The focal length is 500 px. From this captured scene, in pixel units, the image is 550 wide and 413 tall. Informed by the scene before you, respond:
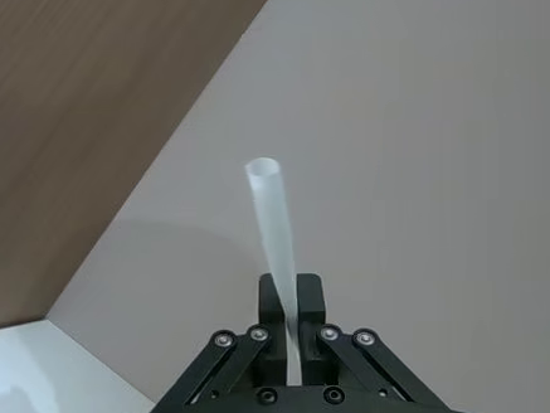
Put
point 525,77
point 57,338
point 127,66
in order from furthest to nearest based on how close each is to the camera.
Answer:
point 57,338
point 525,77
point 127,66

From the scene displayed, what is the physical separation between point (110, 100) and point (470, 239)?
51.1cm

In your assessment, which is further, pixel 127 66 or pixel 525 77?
pixel 525 77

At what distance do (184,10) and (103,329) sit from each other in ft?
1.606

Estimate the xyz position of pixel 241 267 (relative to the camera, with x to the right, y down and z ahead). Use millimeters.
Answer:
(-51, 91, 750)

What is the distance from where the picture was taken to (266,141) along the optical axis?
740mm

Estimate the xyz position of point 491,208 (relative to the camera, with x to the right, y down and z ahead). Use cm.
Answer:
(30.3, 0.2, 69.5)

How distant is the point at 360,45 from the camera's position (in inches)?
28.41

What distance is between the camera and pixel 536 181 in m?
0.685

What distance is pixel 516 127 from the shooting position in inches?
27.14

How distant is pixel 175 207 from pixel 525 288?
51.5cm

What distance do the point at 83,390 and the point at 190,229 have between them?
0.261 m

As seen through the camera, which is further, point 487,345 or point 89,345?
point 89,345

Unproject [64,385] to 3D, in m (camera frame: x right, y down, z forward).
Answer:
(-0.271, 0.231, 0.643)

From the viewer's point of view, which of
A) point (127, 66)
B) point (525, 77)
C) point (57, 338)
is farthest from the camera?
point (57, 338)

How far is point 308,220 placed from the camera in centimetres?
73.1

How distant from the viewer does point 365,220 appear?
72.0 cm

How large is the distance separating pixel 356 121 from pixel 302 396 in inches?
24.89

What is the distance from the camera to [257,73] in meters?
0.742

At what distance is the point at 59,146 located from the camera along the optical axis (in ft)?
1.720

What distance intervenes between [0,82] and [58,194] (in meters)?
0.209

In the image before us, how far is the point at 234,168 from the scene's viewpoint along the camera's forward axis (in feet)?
2.457

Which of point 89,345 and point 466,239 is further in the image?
point 89,345
